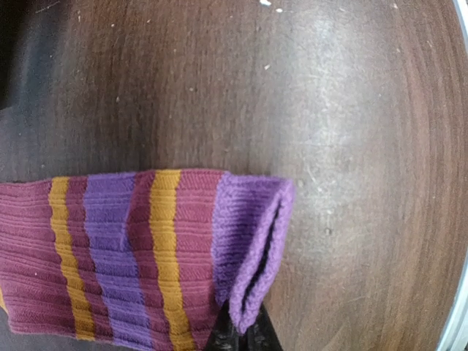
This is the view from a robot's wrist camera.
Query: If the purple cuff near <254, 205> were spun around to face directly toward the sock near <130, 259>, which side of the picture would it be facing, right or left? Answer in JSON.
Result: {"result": "left"}
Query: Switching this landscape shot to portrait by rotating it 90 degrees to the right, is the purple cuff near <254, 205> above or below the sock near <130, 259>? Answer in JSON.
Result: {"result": "below"}
